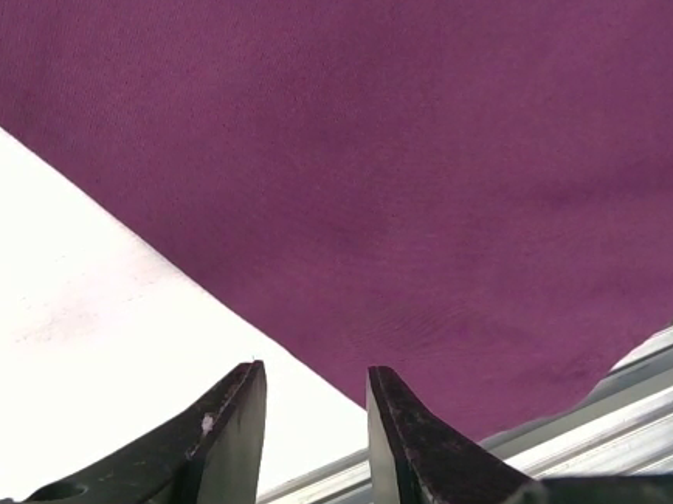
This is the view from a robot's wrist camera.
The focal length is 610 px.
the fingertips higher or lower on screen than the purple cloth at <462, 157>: lower
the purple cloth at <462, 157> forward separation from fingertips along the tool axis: 7.3 centimeters
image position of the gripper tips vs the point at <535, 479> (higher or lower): higher
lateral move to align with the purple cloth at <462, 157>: right 4.5 centimeters
